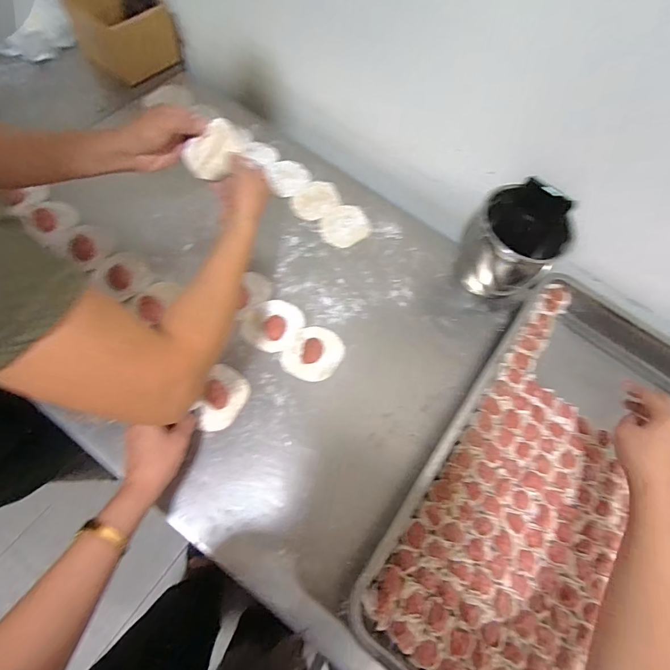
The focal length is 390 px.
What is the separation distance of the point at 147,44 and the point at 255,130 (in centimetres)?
23.0

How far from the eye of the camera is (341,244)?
0.658m

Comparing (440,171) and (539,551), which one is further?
(440,171)

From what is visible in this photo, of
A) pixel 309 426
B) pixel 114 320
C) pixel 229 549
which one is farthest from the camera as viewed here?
pixel 309 426

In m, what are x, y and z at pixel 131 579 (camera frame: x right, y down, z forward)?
(-0.561, 0.674, 1.064)

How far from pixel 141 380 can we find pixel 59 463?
1.856 feet

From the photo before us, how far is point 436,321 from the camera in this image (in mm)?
623

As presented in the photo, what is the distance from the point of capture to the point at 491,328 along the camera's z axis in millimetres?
627

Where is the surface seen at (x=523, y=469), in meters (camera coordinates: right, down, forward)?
(0.252, 0.179, 0.515)

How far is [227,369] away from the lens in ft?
1.791

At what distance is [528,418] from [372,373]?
22.6 centimetres

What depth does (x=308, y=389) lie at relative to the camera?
0.550 meters

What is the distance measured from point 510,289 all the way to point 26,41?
984mm

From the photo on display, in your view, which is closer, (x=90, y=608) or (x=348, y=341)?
(x=90, y=608)

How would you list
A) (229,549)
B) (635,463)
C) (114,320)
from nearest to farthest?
1. (114,320)
2. (635,463)
3. (229,549)

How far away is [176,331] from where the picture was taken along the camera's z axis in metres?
0.357

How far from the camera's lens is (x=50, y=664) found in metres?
0.293

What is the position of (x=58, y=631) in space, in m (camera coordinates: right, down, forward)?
(-0.215, 0.231, 0.301)

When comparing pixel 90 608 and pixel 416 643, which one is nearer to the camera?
pixel 90 608

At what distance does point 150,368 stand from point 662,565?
1.585 ft

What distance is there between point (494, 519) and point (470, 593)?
8.7 cm

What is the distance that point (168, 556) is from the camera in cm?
114.5

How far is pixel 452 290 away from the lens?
0.656m
